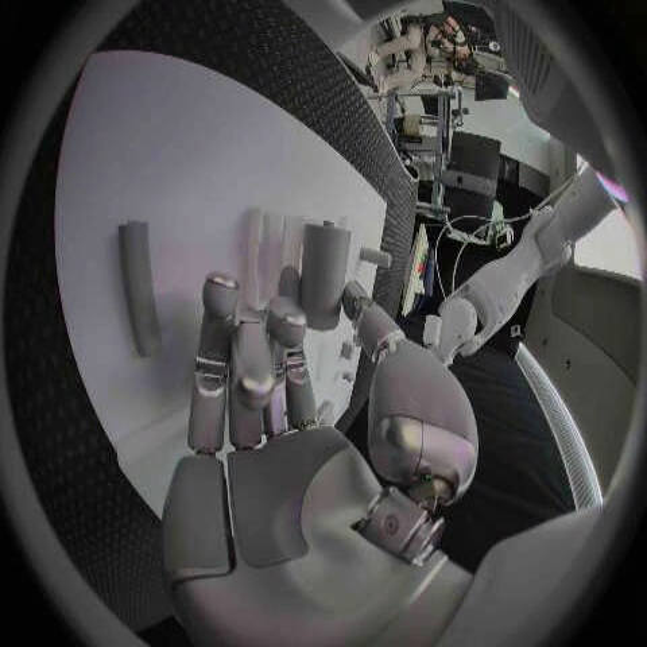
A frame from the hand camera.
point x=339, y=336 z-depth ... 25.8cm
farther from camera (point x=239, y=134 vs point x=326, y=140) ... point x=326, y=140
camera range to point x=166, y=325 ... 8.0cm
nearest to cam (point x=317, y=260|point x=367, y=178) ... point x=317, y=260
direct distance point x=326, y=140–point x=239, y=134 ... 9.9cm
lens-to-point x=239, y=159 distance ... 8.8cm
